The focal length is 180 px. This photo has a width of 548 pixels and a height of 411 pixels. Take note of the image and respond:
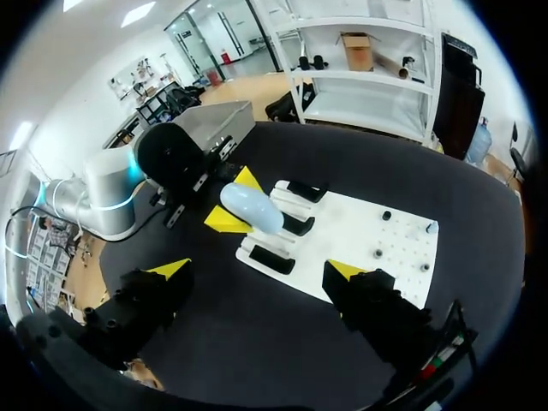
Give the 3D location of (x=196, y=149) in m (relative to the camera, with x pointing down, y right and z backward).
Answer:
(-0.062, -0.083, -0.208)

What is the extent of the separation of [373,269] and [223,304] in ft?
0.723

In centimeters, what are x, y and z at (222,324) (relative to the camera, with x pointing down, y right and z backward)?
(18.7, -6.2, -22.0)

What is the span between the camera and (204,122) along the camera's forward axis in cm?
61.3

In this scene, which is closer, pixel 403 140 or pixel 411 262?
pixel 411 262

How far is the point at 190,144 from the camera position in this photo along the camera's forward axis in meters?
0.199

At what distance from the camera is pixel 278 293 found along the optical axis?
225 mm

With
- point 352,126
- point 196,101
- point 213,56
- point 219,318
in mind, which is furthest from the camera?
point 213,56

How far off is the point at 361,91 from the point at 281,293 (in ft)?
6.077

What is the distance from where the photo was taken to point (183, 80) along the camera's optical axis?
3193 millimetres

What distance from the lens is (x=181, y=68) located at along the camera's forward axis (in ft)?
9.751

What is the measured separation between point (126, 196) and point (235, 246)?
215mm

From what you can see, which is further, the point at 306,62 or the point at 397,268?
the point at 306,62

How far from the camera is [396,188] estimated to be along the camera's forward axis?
0.244 m

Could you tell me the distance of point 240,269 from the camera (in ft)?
0.865

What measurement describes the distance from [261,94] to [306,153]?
2.457 meters

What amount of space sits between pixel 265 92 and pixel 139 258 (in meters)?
2.637

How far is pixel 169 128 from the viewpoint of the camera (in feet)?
0.564

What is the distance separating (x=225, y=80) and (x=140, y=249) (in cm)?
432.6

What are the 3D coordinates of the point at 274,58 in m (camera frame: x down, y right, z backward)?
(-2.639, 0.206, -2.629)

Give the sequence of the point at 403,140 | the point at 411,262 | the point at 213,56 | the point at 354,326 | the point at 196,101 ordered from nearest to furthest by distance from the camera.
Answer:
the point at 354,326 < the point at 411,262 < the point at 403,140 < the point at 196,101 < the point at 213,56

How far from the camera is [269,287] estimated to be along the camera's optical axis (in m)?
0.234
